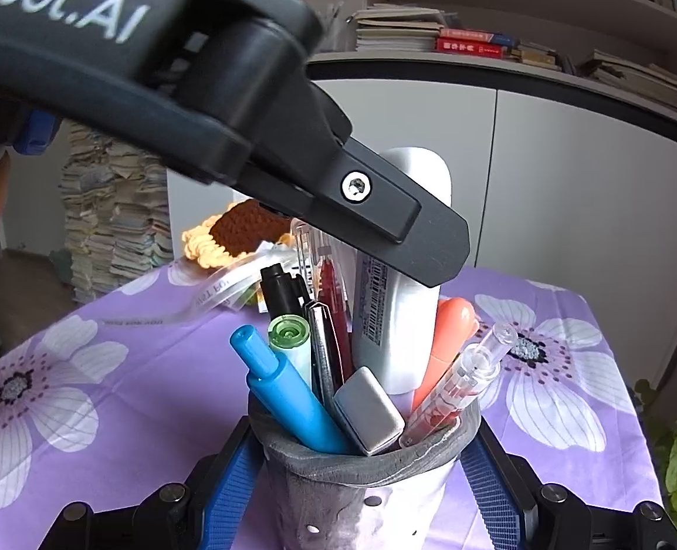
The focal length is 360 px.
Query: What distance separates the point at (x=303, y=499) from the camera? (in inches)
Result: about 3.5 in
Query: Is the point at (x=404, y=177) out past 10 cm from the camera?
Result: no
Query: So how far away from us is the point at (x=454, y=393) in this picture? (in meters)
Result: about 0.080 m
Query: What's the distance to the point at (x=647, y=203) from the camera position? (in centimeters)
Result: about 51.5 cm
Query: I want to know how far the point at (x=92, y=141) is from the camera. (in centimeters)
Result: about 108.9 cm
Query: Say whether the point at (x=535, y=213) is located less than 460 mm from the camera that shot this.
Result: no
